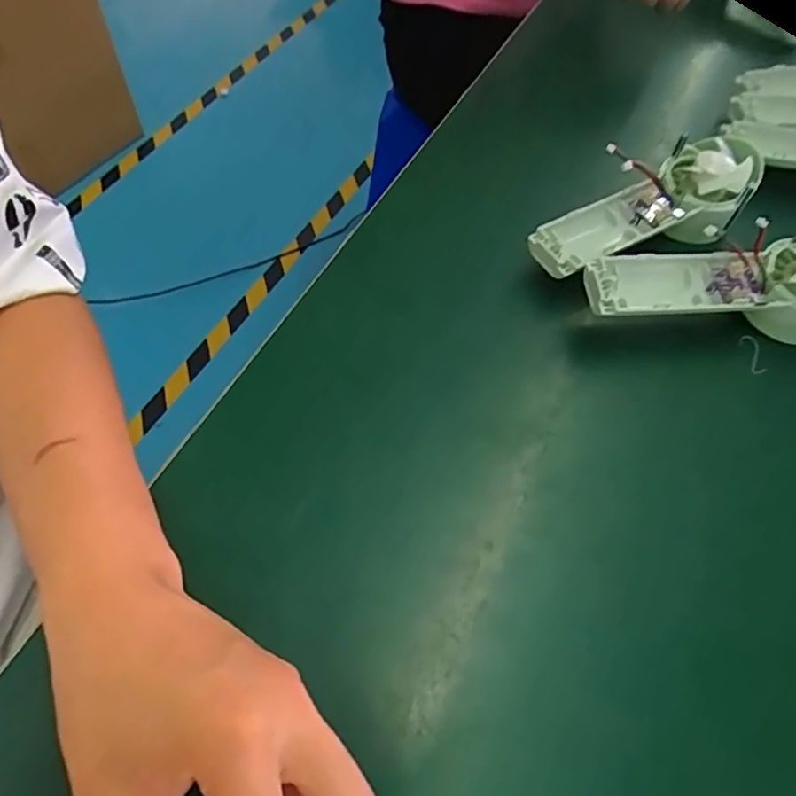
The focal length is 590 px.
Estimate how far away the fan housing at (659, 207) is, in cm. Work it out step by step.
Edges: (529, 235), (761, 181)
Physical size ≈ 16.4 cm
Apparent size = √((761 − 529)² + (235 − 181)²) = 238 px
Depth = focal length × physical size ÷ apparent size = 590 × 16.4 ÷ 238 = 40.7 cm
